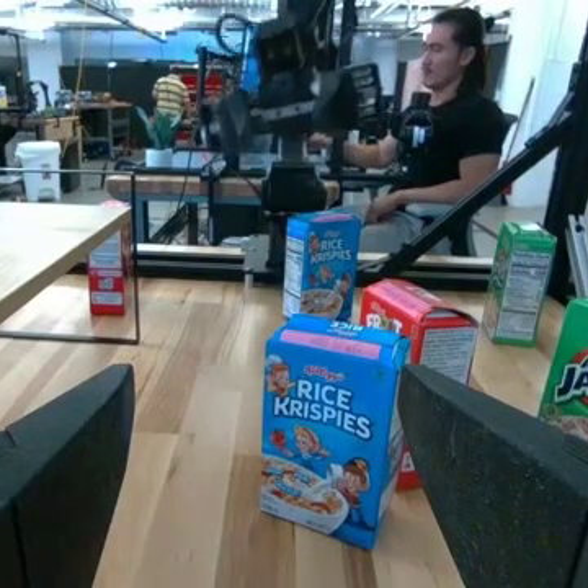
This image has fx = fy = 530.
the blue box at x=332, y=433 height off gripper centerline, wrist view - Down: 4.6 inches
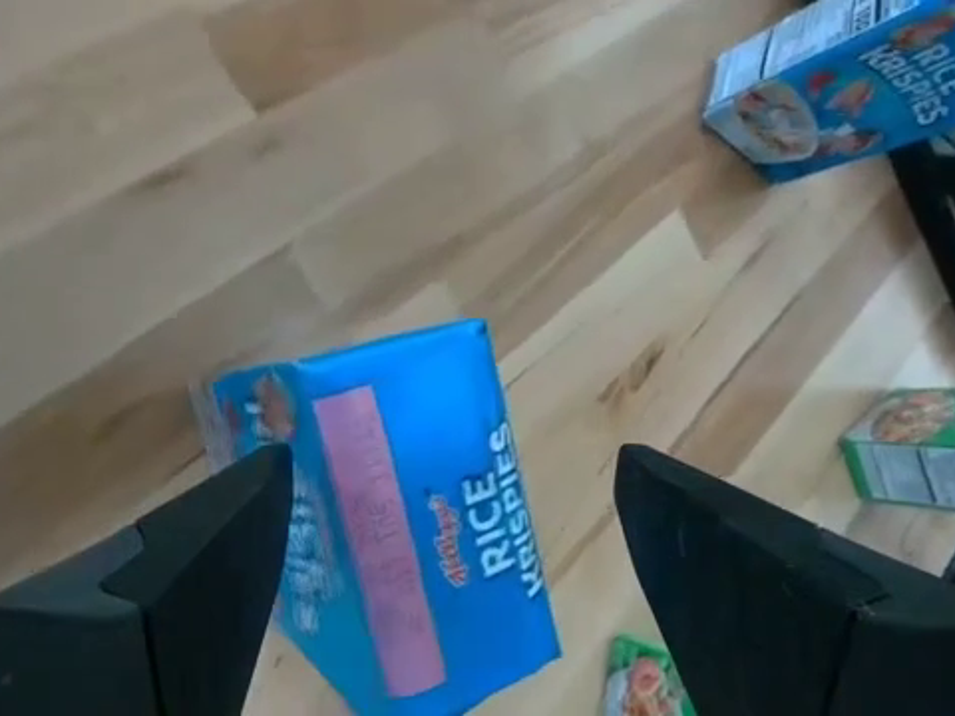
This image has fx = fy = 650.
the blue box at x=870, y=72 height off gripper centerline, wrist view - Up: 3.2 inches
